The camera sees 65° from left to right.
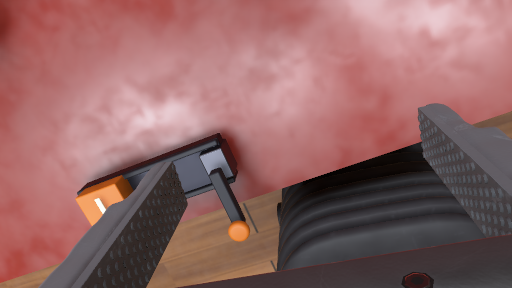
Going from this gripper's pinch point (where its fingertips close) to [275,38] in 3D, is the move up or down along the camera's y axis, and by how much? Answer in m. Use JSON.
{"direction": "up", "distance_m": 0.109}

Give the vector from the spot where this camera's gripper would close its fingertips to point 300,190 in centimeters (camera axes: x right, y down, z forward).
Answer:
(4.7, 6.1, 40.7)

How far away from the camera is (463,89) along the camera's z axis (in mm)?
392

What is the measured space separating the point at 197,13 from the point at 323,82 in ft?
0.46

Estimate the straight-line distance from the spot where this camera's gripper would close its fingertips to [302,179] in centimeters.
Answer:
26.0

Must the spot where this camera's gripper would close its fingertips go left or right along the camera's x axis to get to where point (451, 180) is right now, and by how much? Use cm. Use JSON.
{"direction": "right", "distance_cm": 5.1}

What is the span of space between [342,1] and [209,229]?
3.671 ft

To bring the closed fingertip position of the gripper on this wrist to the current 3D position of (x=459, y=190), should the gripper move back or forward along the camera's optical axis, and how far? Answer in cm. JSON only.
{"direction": "back", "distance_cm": 5.0}

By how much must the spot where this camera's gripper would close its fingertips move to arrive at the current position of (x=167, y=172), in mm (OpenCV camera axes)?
(-57, 6, -4)

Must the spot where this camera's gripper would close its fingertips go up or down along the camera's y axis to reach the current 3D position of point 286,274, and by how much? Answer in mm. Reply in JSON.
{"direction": "down", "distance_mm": 17}

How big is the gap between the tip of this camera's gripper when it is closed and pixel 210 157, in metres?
0.23

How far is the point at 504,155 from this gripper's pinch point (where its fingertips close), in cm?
8.8

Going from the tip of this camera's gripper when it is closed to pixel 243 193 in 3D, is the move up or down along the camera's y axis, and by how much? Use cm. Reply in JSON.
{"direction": "down", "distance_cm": 4.8}

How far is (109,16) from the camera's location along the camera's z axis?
15.61 inches

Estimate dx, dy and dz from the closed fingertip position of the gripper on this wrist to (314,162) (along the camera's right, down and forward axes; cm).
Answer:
(4.5, 1.3, 24.7)

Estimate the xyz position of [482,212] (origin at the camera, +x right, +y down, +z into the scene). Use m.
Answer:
(0.067, 0.020, 0.119)

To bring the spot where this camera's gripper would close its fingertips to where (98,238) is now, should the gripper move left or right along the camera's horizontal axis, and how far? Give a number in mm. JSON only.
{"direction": "left", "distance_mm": 69}

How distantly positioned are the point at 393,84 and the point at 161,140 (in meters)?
0.25

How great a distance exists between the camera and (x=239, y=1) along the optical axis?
0.38m

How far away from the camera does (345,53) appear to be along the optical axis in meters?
0.39
